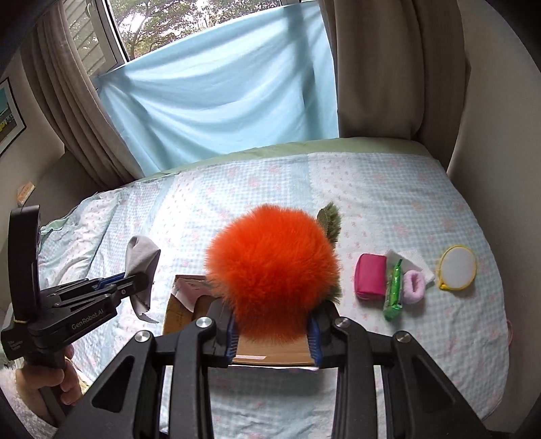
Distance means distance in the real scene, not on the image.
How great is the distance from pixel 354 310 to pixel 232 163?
0.69 metres

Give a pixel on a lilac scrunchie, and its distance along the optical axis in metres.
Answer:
(414, 287), 0.363 metres

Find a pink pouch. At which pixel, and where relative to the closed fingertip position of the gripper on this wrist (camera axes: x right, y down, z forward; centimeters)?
(370, 280), offset (21.0, 6.9, 26.8)

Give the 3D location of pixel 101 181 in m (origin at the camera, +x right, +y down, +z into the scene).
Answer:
(-1.130, -0.331, 1.005)

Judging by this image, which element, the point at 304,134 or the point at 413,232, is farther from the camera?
the point at 304,134

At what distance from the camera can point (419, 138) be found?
694mm

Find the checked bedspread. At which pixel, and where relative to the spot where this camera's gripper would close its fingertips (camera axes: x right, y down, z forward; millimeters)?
(389, 209), offset (338, -98, 397)

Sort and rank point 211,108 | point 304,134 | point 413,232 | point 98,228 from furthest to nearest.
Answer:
point 304,134, point 211,108, point 98,228, point 413,232

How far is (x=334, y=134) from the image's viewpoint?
38.02 inches

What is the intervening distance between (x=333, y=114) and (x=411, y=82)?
45.1cm

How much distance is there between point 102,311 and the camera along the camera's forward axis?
0.361 feet

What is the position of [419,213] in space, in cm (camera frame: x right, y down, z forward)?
(43.3, -5.2, 49.2)

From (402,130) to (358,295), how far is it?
28.94 inches

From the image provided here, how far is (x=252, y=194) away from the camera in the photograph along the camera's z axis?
0.69m

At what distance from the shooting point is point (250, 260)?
0.286ft

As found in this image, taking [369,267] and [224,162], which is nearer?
[369,267]

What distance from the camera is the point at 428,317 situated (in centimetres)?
33.5

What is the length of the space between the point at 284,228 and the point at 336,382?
0.40 meters

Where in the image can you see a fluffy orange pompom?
(271, 270)

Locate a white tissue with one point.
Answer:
(414, 258)

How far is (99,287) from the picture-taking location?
15.2 cm

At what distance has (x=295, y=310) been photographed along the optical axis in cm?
8.5

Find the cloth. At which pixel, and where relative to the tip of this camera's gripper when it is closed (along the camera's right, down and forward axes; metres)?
[142, 257], offset (-0.137, -0.009, 0.058)
